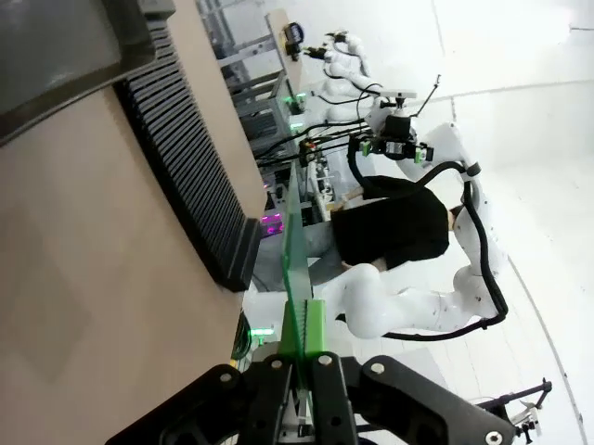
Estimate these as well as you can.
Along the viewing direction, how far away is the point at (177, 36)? 51.9 cm.
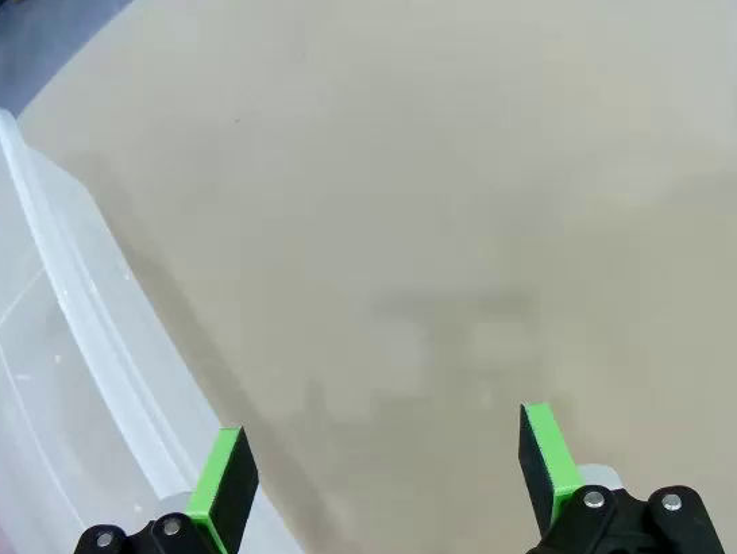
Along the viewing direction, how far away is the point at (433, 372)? 24.3 cm.
